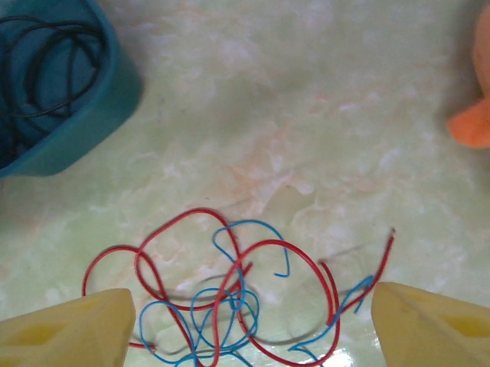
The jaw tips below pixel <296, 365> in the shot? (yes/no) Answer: No.
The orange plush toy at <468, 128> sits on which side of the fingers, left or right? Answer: Pretty sure it's right.
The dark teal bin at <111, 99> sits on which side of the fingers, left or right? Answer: Pretty sure it's left.
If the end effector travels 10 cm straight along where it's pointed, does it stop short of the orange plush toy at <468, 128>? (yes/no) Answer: Yes.
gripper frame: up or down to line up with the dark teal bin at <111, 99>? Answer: Go up.
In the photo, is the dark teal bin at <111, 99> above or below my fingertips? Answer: In the photo, the dark teal bin at <111, 99> is above the fingertips.
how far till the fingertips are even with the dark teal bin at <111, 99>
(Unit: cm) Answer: 16.1 cm from the fingertips.
